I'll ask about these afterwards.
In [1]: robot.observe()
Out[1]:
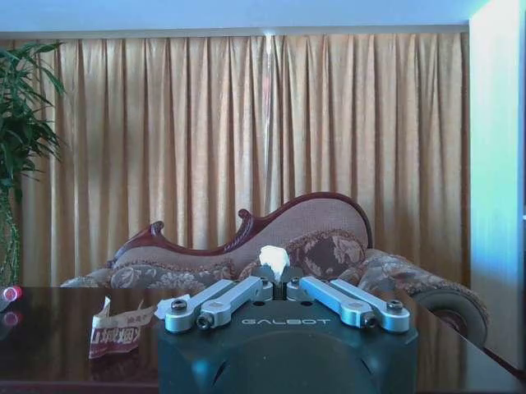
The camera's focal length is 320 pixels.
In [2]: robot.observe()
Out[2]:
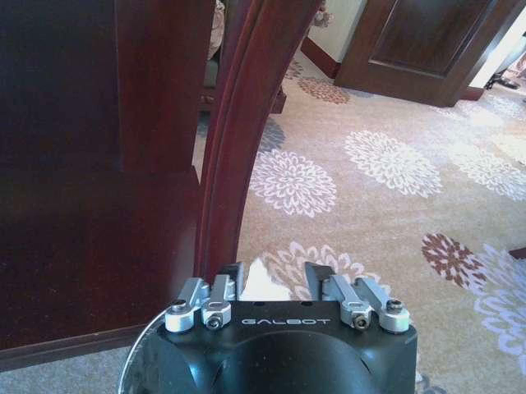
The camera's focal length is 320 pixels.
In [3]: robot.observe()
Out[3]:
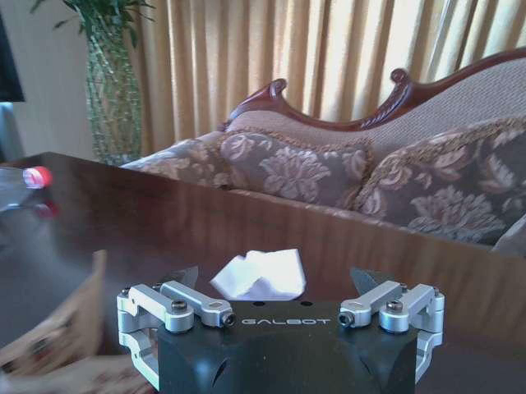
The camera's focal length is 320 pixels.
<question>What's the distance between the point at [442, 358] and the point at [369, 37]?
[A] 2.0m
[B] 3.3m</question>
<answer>[A] 2.0m</answer>
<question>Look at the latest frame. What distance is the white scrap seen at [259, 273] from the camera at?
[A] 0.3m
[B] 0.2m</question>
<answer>[A] 0.3m</answer>
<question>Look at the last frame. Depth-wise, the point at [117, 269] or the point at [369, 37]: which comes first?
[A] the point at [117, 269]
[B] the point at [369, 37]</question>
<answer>[A] the point at [117, 269]</answer>
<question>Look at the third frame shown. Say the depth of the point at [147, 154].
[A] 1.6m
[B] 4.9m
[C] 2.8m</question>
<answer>[C] 2.8m</answer>
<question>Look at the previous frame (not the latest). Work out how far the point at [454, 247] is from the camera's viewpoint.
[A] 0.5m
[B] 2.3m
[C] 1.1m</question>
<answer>[C] 1.1m</answer>
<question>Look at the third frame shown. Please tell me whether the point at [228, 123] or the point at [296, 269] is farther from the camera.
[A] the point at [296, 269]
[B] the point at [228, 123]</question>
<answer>[B] the point at [228, 123]</answer>
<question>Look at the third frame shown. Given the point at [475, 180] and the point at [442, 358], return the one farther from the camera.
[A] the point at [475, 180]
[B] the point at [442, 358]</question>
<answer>[A] the point at [475, 180]</answer>
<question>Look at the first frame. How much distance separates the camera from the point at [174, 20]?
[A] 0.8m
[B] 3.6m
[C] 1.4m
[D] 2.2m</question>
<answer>[D] 2.2m</answer>
